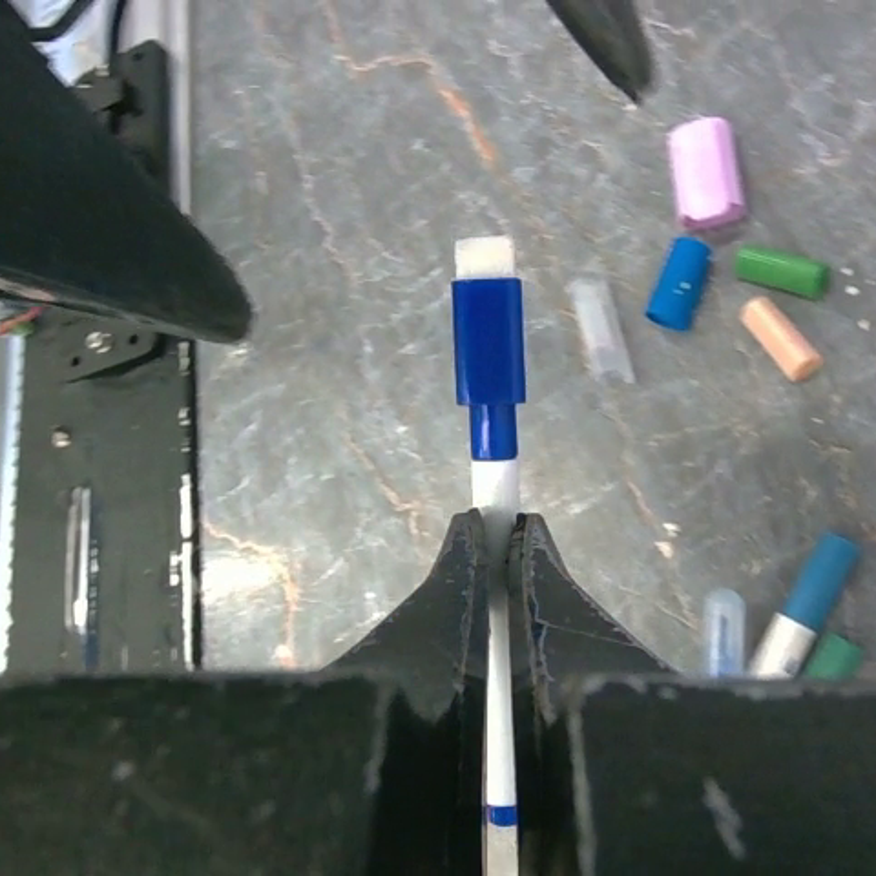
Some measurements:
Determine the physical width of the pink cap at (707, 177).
23 mm
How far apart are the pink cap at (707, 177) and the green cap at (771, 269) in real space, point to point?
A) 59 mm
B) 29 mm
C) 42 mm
C
